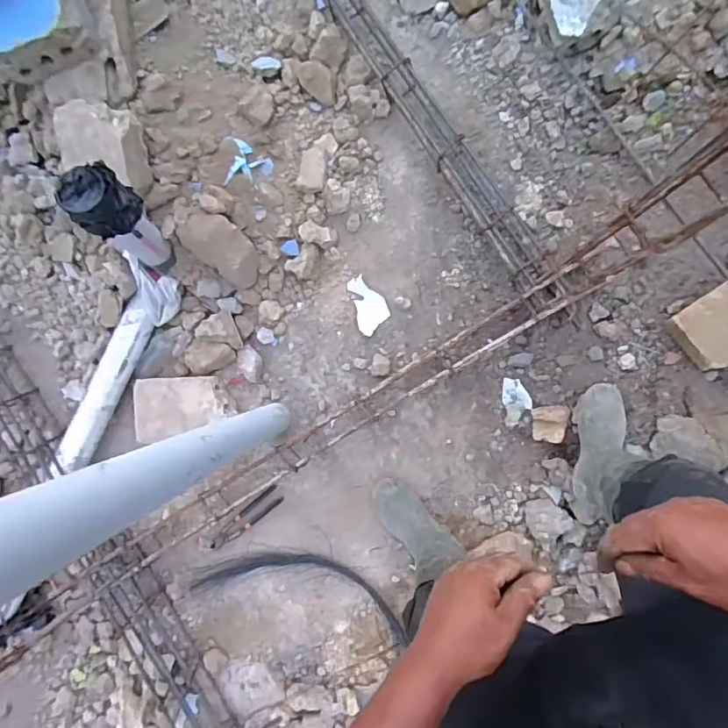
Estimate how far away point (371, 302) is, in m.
1.250
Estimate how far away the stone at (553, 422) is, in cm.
118.1
